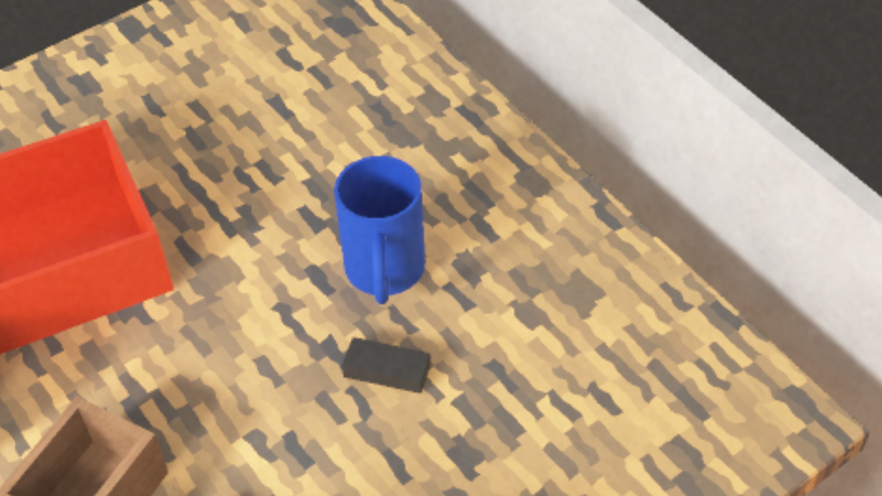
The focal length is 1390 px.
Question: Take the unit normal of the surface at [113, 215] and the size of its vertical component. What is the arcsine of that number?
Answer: About 90°

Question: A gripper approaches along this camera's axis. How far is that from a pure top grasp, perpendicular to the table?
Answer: About 39°

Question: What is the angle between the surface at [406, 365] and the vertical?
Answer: About 90°

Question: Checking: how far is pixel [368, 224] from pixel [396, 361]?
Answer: About 4.2in

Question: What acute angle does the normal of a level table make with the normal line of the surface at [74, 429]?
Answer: About 89°

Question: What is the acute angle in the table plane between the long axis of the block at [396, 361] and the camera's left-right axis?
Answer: About 15°

